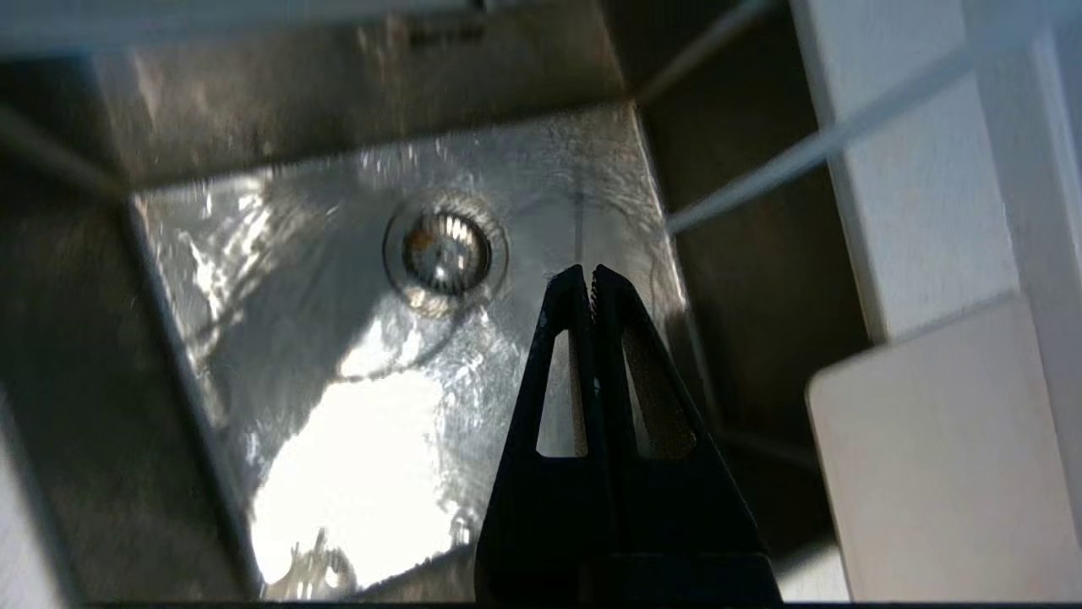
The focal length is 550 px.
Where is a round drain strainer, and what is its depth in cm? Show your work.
Location: (445, 244)
Edge pixels: (387, 269), (502, 231)
Span in pixels = √((502 - 387)² + (269 - 231)²) = 121 px
True span ≈ 11.6 cm
Depth = focal length · true span / span in pixels = 550 · 11.6 / 121 = 52.7 cm
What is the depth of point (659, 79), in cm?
48.7
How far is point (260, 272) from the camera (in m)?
0.461
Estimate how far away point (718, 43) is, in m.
0.433
